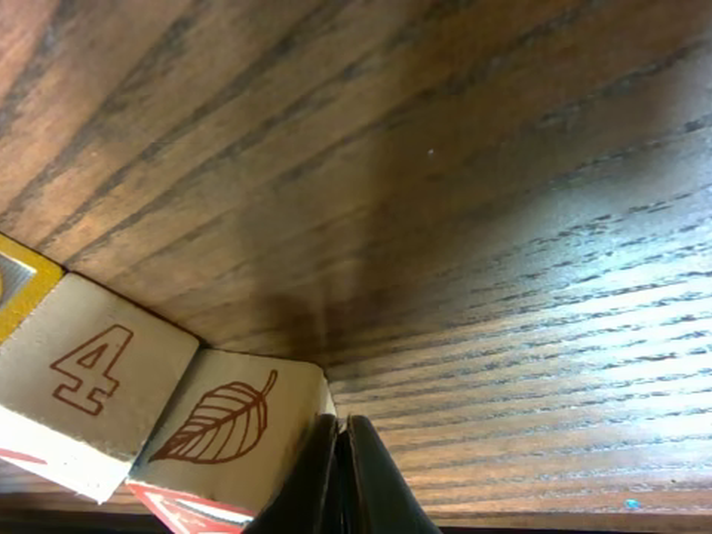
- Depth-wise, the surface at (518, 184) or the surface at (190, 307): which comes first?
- the surface at (518, 184)
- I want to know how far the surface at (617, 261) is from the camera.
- 2.6 inches
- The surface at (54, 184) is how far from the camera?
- 3.2 inches
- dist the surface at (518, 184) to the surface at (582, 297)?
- 0.9 inches
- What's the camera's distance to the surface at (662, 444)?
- 3.6 inches
